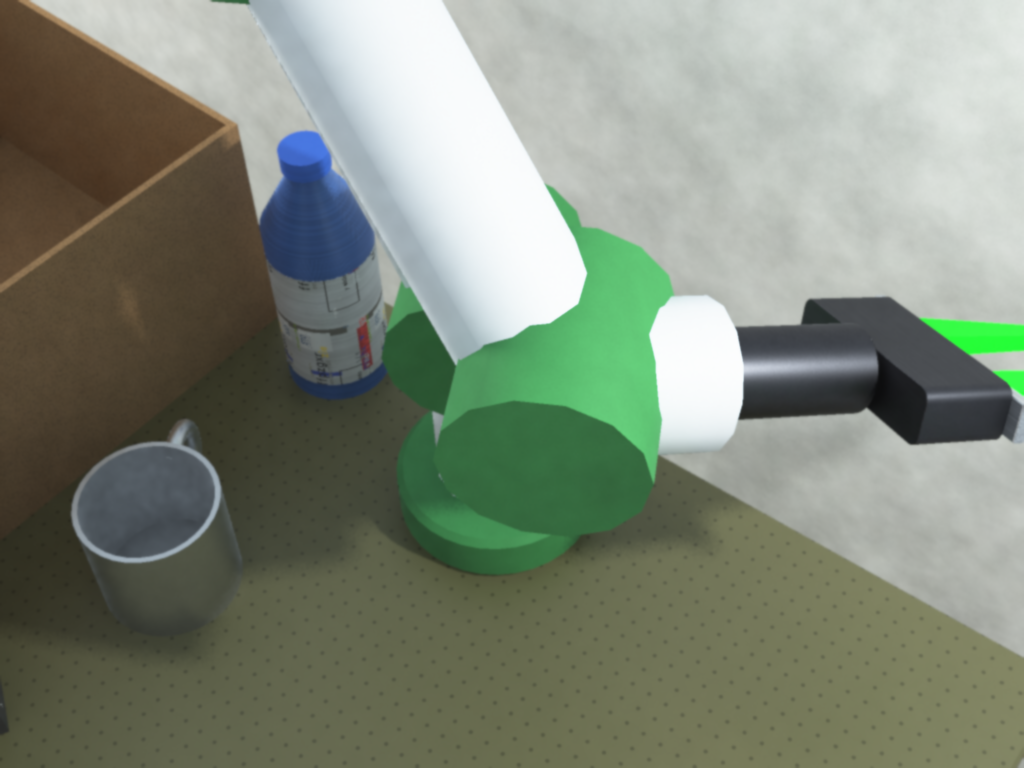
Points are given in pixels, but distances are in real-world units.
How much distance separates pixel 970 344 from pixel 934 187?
22.8cm

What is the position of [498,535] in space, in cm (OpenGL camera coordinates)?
(-0.8, -8.7, -89.4)

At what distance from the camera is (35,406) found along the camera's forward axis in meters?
0.91

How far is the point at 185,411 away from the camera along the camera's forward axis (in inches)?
39.58

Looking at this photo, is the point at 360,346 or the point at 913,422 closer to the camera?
the point at 913,422

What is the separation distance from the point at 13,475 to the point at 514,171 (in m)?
0.44

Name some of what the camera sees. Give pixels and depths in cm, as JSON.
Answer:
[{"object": "bottle", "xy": [323, 274], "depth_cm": 91.9}]

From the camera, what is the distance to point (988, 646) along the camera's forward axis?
87.9 cm

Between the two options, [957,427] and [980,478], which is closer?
[957,427]

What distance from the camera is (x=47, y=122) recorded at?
3.618 ft

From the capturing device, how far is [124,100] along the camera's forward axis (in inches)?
39.28

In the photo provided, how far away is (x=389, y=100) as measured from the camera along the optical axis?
61.4cm

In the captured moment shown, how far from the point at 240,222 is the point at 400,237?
1.192 ft

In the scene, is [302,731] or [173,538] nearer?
[302,731]

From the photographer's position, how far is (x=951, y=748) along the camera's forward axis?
839 mm

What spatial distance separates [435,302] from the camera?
2.106 feet

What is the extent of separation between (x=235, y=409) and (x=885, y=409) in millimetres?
462

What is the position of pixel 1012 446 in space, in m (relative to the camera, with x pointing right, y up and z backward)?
(0.344, -0.043, -1.069)
